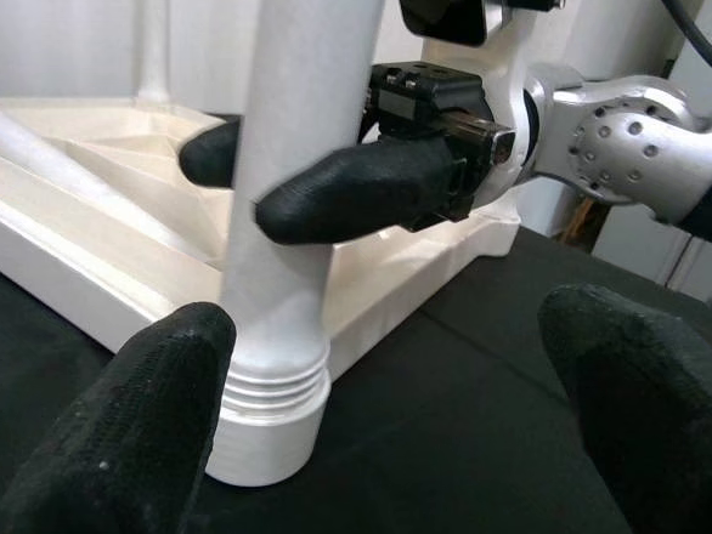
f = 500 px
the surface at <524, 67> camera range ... 19.0 cm
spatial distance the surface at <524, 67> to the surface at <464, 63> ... 2.3 cm
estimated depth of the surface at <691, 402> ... 6.3 cm
